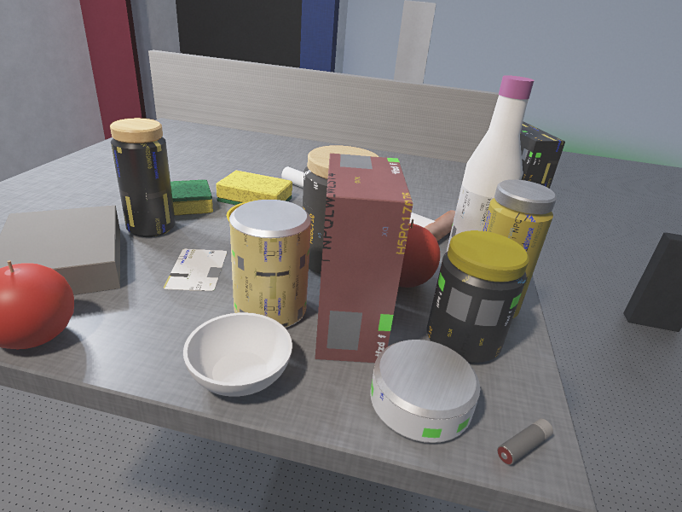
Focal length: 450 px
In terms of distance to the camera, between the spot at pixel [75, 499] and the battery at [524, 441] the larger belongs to the spot at pixel [75, 499].
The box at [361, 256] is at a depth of 35.6cm.
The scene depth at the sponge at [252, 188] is 66.5cm.
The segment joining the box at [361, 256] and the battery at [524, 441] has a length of 18.5cm.
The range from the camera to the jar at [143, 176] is 53.1cm.
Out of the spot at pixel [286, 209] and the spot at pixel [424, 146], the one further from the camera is the spot at pixel [424, 146].
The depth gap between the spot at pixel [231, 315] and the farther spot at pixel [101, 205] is 23.7cm.
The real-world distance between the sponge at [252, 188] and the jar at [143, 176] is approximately 16.9cm.
